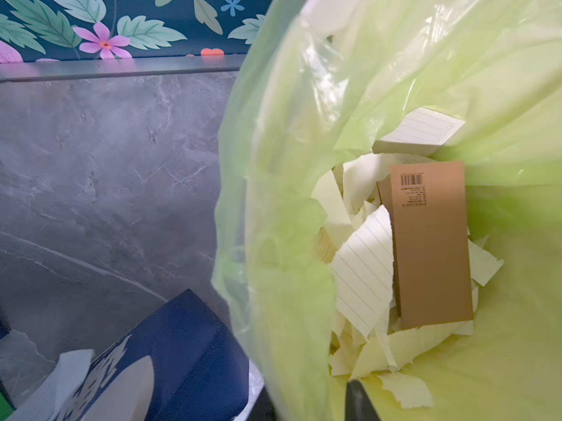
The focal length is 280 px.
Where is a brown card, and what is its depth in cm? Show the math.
Location: (429, 198)
Edges: (394, 246), (467, 242)
Span in the image = √((467 - 394)² + (246 - 242)²) = 73 px
True span ≈ 6.1 cm
Depth = focal length · true span / span in the image = 280 · 6.1 / 73 = 23.4 cm
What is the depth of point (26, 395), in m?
0.318
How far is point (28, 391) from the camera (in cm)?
31.8
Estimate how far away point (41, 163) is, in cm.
35.1
